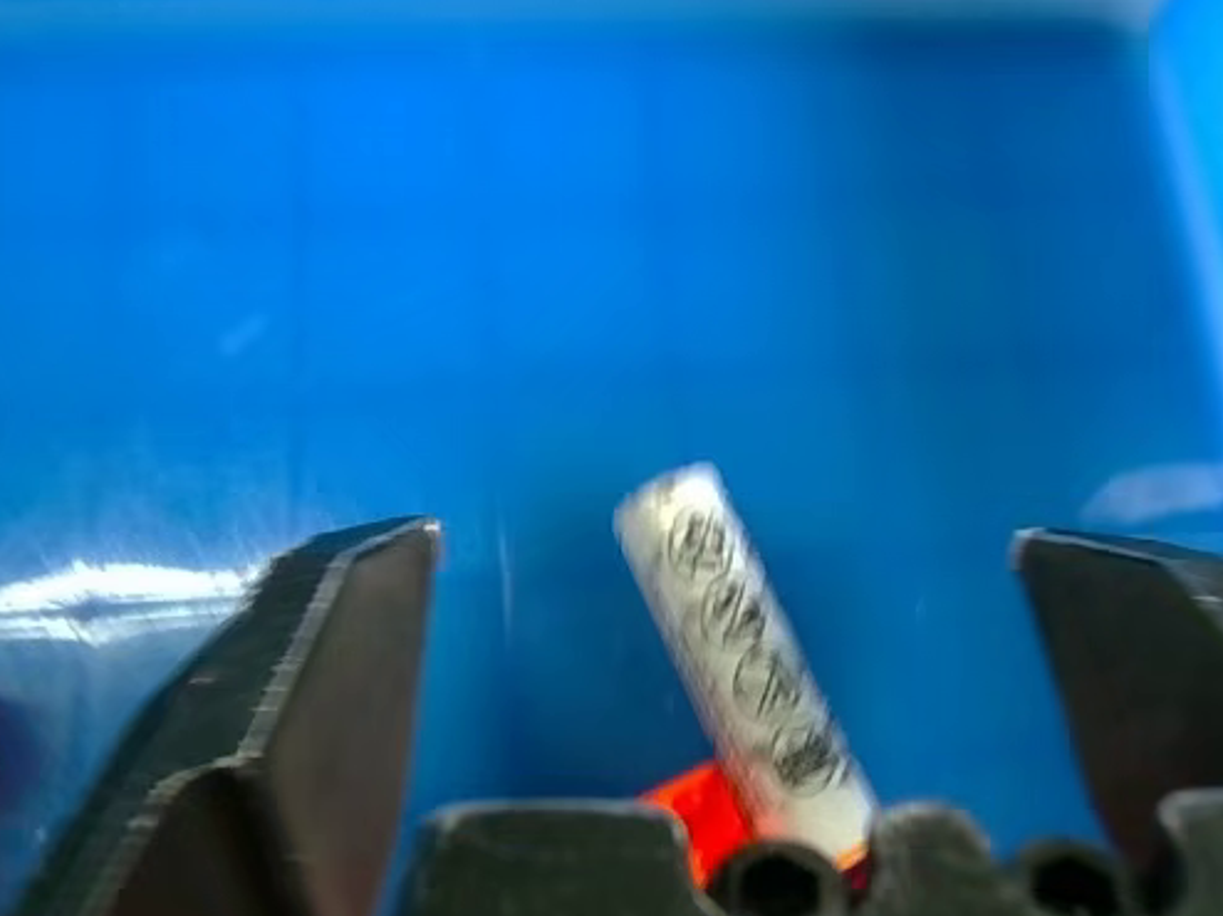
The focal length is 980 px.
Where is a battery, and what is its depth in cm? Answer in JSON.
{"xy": [790, 768], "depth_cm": 10.5}
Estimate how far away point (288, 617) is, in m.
0.072
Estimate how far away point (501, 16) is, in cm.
14.0
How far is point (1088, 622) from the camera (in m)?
0.091
